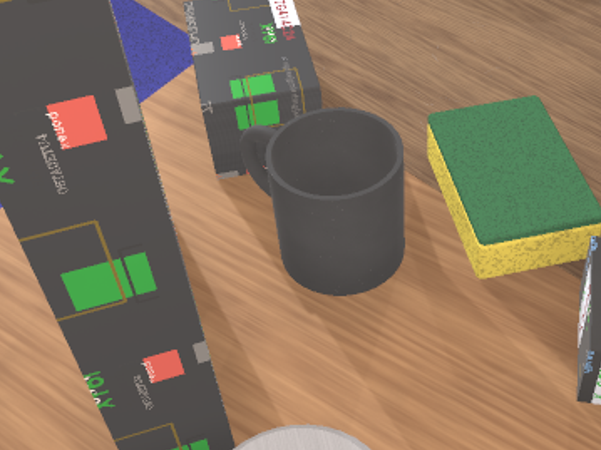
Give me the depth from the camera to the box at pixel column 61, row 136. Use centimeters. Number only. 30.5
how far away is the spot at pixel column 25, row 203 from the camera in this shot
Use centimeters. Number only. 32.0
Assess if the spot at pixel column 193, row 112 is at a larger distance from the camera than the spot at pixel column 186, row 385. Yes
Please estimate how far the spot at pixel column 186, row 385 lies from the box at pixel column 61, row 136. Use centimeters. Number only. 15.2
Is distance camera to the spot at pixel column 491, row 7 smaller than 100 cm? Yes
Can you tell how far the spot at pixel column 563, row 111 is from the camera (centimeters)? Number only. 62.7
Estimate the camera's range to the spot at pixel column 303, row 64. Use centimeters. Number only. 58.5
